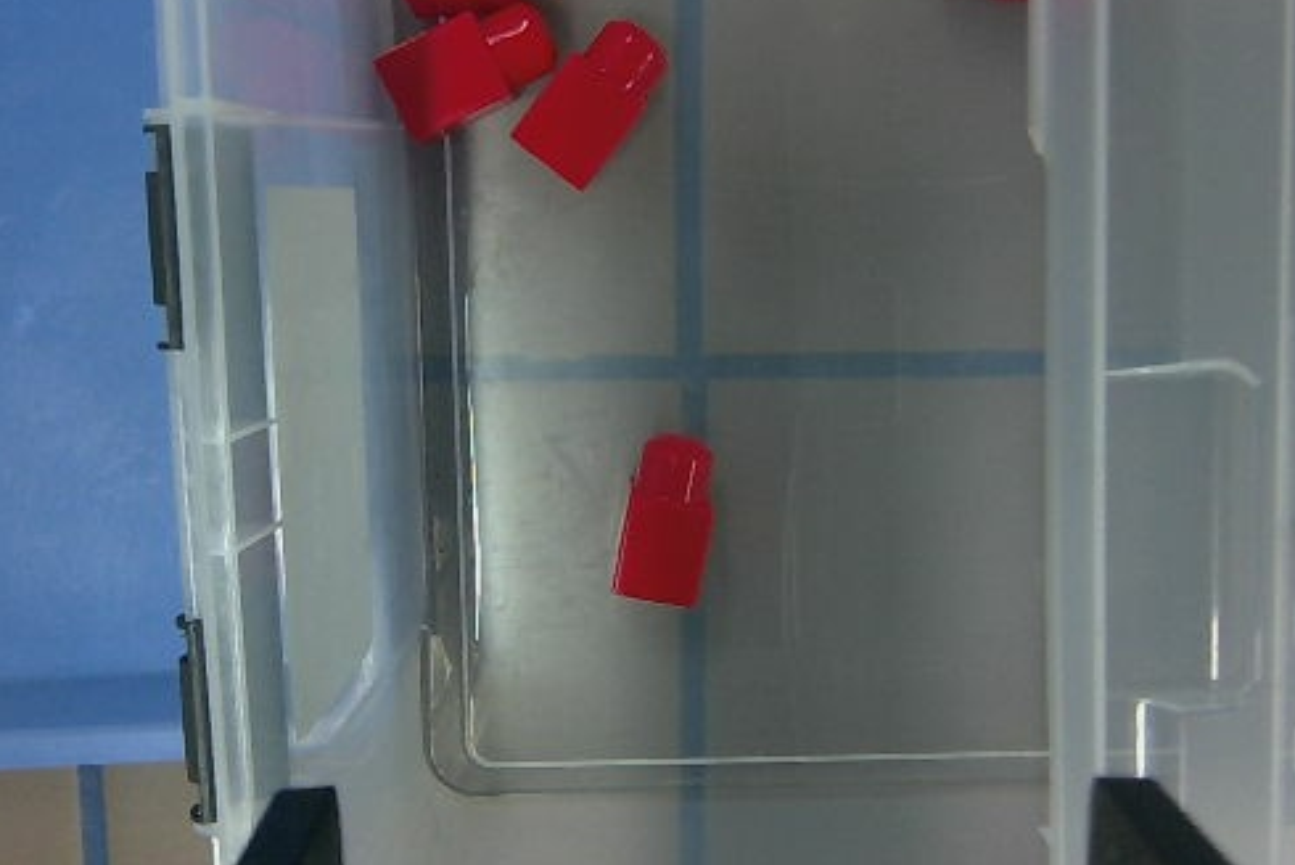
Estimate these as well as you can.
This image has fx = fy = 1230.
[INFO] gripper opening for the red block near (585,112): 3.1 centimetres
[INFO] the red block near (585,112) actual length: 5.6 centimetres
